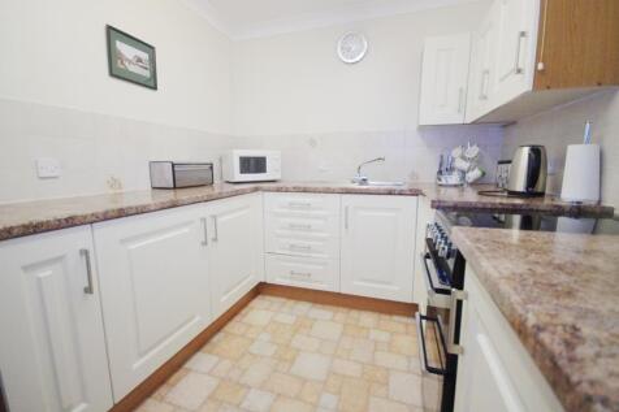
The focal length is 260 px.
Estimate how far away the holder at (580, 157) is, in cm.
107.7
